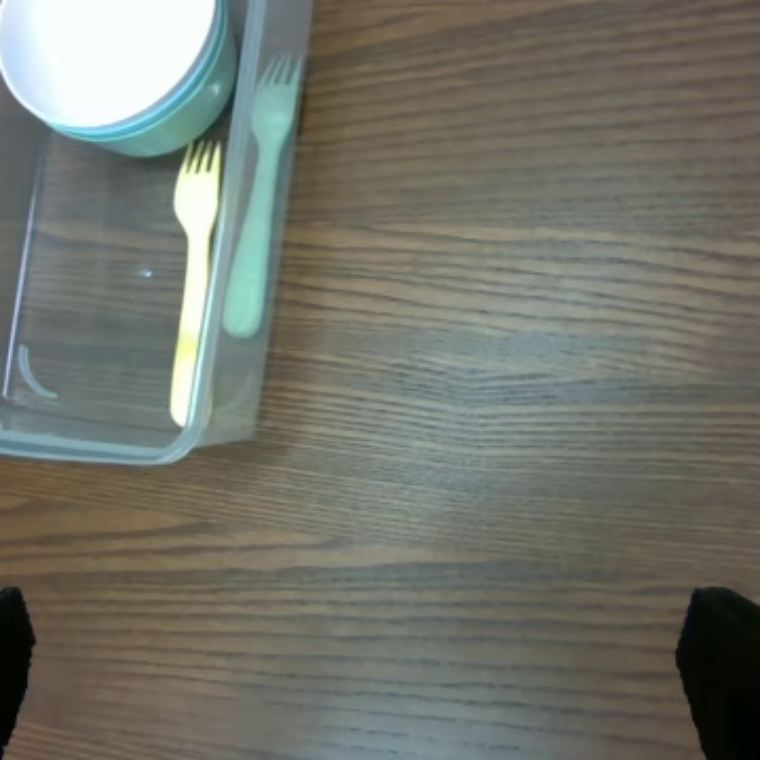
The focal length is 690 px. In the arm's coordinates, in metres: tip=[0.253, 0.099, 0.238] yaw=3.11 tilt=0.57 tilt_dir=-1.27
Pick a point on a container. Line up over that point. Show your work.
Container: at (5, 345)
Going straight down, the gripper lands at: (448, 500)
Gap right in the image ≈ -0.259 m
Gap up in the image ≈ 0.084 m
Image right, in the arm's axes = (cos(yaw), sin(yaw)) = (cos(3.11), sin(3.11)) = (-1.000, 0.032)
Image up, in the arm's axes = (-sin(yaw), cos(yaw)) = (-0.032, -1.000)
Move = gap right × image right + gap up × image up = -0.259 × (-1.000, 0.032) + 0.084 × (-0.032, -1.000) = (0.256, -0.092) m
New position = tip + move = (0.253, 0.099) + (0.256, -0.092) = (0.509, 0.007) m
Distance to move = √(0.256² + (-0.092)²) = 0.272 m
Lined up before moving (within 0.02 m)? 0.272 ≥ 0.02, so no
